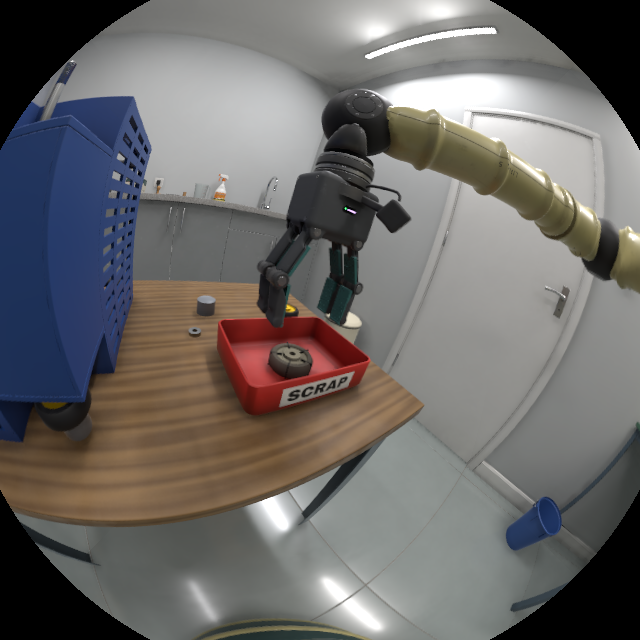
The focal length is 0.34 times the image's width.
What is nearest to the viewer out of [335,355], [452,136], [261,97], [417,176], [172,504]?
[172,504]

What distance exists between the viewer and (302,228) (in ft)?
0.642

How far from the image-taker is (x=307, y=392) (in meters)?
0.224

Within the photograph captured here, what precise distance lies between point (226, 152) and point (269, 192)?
0.615m

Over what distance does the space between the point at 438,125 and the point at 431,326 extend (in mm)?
1145

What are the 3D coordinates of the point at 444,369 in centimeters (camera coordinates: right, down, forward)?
(69.3, 27.5, 105.8)

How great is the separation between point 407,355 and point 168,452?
1312 millimetres

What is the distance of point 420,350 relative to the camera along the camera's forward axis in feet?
3.882

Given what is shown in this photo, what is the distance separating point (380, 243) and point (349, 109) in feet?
4.411

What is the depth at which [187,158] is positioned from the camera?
4.209 feet

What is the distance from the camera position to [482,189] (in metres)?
0.181

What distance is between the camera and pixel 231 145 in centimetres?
143.3

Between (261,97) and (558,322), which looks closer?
(558,322)

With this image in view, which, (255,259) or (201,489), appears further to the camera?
(255,259)

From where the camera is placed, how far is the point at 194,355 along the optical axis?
24.9 centimetres

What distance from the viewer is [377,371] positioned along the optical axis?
0.344m

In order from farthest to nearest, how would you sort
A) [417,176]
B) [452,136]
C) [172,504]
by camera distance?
[417,176]
[452,136]
[172,504]

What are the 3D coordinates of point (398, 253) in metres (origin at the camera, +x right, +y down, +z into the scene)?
(0.497, -0.421, 1.278)

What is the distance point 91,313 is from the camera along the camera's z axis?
0.361 feet

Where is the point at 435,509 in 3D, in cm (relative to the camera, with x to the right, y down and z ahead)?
(51.6, 84.6, 61.3)

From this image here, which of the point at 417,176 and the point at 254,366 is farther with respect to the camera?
the point at 417,176

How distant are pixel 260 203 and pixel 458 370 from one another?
2.162 meters

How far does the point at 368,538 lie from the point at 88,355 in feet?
3.058
